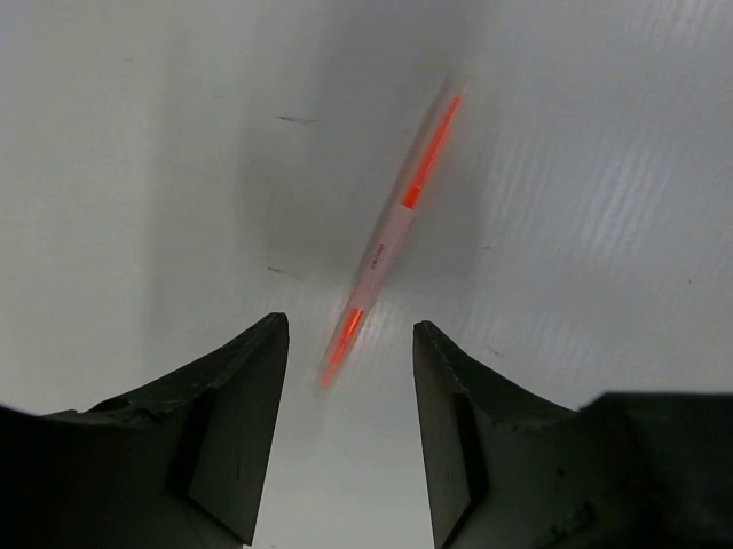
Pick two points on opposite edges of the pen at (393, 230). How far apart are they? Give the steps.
Real size ≈ 14.2 cm
Opposite edges: (322, 388), (456, 93)
Size in the image = √((456 - 322)² + (388 - 93)²) = 324 px
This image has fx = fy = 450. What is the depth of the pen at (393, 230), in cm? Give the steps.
Depth = focal length × real size / size in the image = 450 × 14.2 / 324 = 19.7 cm
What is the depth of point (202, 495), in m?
0.08
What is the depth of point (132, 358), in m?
0.21
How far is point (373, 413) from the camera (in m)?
0.22
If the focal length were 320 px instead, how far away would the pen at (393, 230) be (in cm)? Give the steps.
Depth = focal length × real size / size in the image = 320 × 14.2 / 324 = 14.0 cm
